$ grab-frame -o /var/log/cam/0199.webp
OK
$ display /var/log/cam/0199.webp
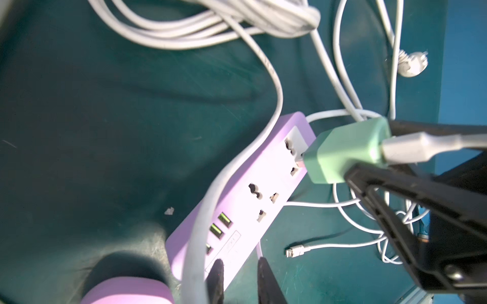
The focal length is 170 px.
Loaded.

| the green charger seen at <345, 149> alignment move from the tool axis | 2.5 in right / 1.9 in up. |
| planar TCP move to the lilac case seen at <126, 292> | 2.9 in left / 1.1 in down. |
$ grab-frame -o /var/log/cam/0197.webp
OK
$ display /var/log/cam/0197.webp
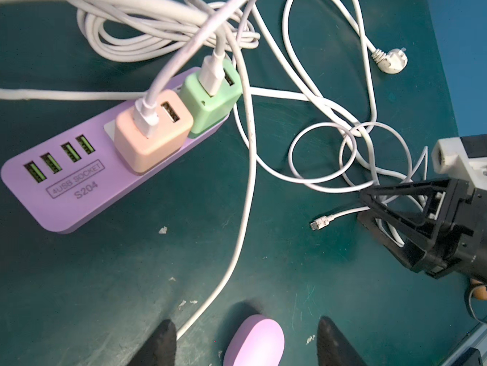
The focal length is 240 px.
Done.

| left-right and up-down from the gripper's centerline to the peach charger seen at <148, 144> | 2.1 in left / 1.8 in up. |
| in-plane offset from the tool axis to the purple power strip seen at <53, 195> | 4.6 in left / 0.6 in up. |
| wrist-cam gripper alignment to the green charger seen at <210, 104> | 0.9 in left / 2.4 in up. |
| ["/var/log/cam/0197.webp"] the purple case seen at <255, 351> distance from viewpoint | 8.0 in. |
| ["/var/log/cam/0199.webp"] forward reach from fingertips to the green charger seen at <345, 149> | 1.4 in. |
